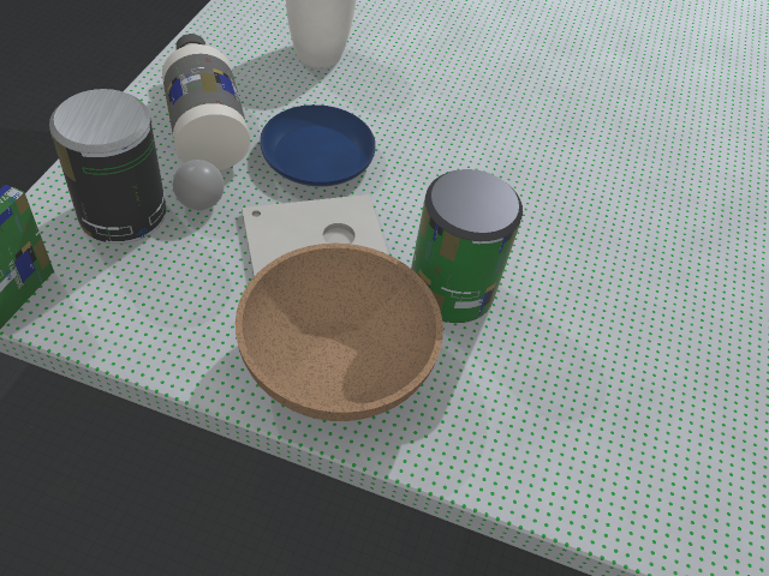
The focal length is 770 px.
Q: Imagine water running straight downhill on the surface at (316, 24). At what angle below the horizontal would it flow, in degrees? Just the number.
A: 85
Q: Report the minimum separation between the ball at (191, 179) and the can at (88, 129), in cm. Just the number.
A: 0.8
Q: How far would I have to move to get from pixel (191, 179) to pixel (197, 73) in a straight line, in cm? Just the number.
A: 11.3
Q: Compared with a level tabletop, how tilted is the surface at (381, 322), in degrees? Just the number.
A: 39
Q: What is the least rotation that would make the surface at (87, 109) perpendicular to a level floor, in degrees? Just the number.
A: 90
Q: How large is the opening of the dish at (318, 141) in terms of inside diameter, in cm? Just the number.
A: 10.8
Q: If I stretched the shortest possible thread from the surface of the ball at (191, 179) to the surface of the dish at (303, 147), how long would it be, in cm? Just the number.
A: 4.8
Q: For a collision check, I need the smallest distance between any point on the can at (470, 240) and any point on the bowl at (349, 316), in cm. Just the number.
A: 1.0
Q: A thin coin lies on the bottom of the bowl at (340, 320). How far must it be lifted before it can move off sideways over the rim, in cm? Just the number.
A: 5.1
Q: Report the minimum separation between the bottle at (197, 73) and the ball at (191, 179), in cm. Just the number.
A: 1.6
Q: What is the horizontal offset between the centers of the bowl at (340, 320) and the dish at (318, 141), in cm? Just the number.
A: 23.7
